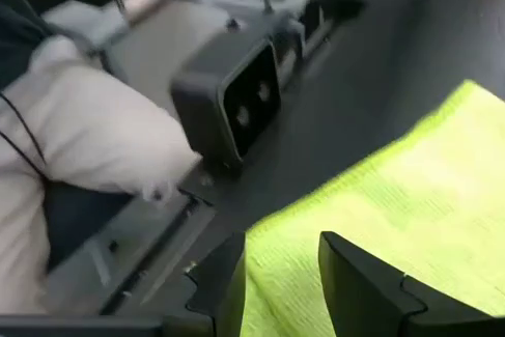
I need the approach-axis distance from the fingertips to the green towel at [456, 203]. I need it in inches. 1.0 inches
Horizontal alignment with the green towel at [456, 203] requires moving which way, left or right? right
